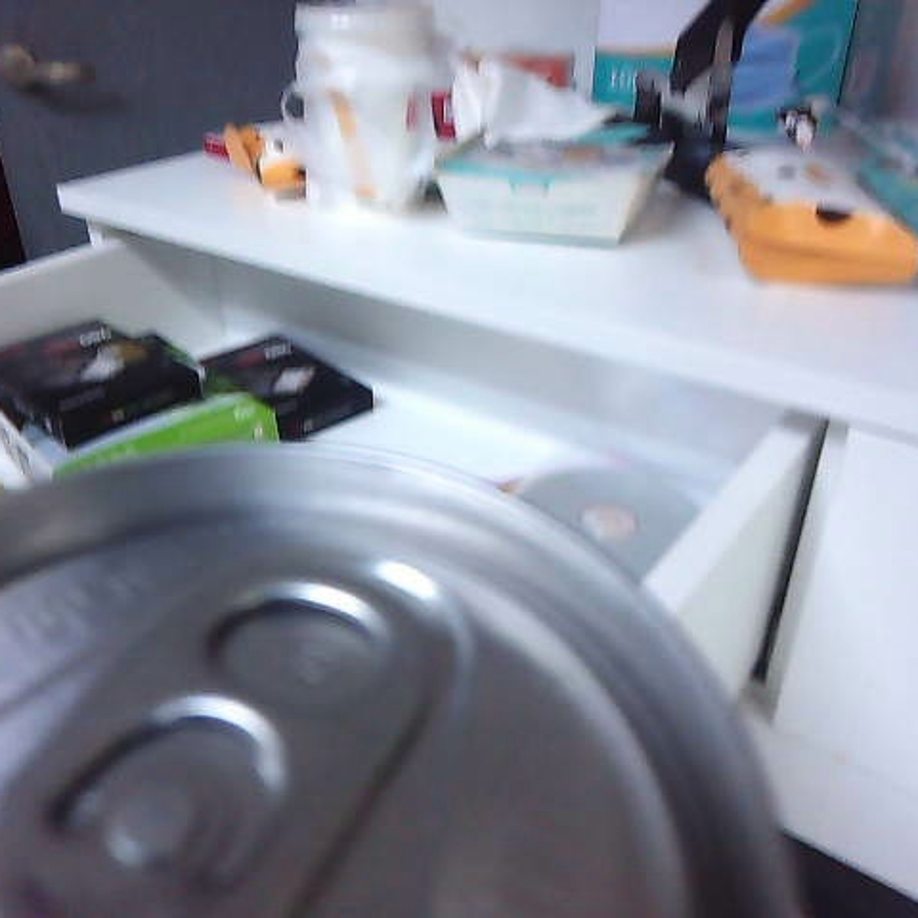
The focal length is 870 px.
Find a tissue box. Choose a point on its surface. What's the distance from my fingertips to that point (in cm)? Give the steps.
Where the fingertips would meet: pixel (331, 794), depth ~ 9.6 cm
Tissue box: pixel (582, 190), depth ~ 51.9 cm
Ahead = object depth - fingertip depth = 51.9 - 9.6 = 42.3 cm
Right of the fingertips ~ 11.0 cm
Down from the fingertips ~ -19.5 cm
Total distance = sqrt(ahead**2 + right**2 + down**2) = sqrt(42.3**2 + 11.0**2 + (-19.5)**2) = 47.9 cm
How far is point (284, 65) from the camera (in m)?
1.34
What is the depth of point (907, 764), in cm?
44.1
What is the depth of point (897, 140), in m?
0.68
